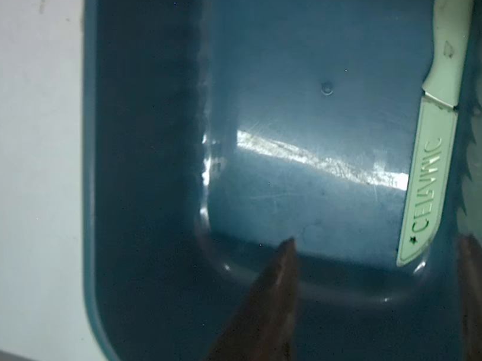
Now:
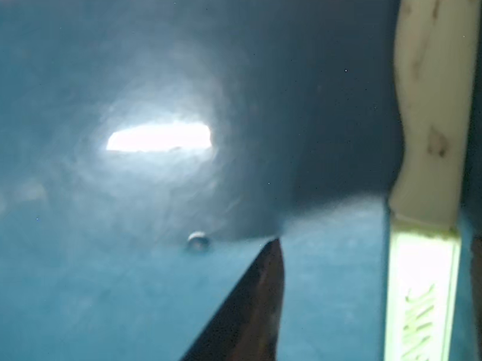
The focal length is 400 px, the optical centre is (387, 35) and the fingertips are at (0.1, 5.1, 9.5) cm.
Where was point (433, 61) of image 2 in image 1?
[449, 6]
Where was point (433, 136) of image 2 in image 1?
[446, 46]
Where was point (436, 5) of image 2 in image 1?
out of view
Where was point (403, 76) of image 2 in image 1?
[436, 13]
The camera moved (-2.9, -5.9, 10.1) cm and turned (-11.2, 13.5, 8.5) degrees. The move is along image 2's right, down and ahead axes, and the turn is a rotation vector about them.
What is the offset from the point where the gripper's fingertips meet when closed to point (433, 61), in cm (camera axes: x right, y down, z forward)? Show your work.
Same point in image 1: (449, 6)
Lens distortion: small
Corrected for the turn = (449, 6) rotated by (11.2, -13.5, -8.5) degrees = (344, -76)
Parallax in y = -76 - 61 = -137 px
Pixels from centre = -76 - 35 = -111 px
Depth = (focal length * move down - pixels from centre * move ahead) / parallax = (400 * (-5.9) - (-111) * 10.1) / (-137) = (-2360 - (-1121.1)) / (-137) = -1238.9 / (-137) = 9.0 cm
Right of the camera = (x - centre x) * depth / focal length = (433 - 387) * 9.0 / 400 = 1.0 cm
Down from the camera = (y - centre y) * depth / focal length = (61 - 35) * 9.0 / 400 = 0.6 cm
From the fingertips = (right, down, depth) - fingertips = (1.0, 0.6, 9.0) - (0.1, 5.1, 9.5) = (0.9, -4.5, -0.5) cm
Between the fingers? no
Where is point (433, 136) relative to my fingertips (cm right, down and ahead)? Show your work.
Same point in image 1: (446, 46)
Lens distortion: small
Corrected for the turn = (446, 46) rotated by (11.2, -13.5, -8.5) degrees = (347, -35)
Parallax in y = -35 - 136 = -171 px
Pixels from centre = -35 - 35 = -70 px
Depth = (focal length * move down - pixels from centre * move ahead) / parallax = (400 * (-5.9) - (-70) * 10.1) / (-171) = (-2360 - (-707)) / (-171) = -1653 / (-171) = 9.7 cm
Right of the camera = (x - centre x) * depth / focal length = (433 - 387) * 9.7 / 400 = 1.1 cm
Down from the camera = (y - centre y) * depth / focal length = (136 - 35) * 9.7 / 400 = 2.4 cm
From the fingertips = (right, down, depth) - fingertips = (1.1, 2.4, 9.7) - (0.1, 5.1, 9.5) = (1.0, -2.7, 0.2) cm
Between the fingers? no
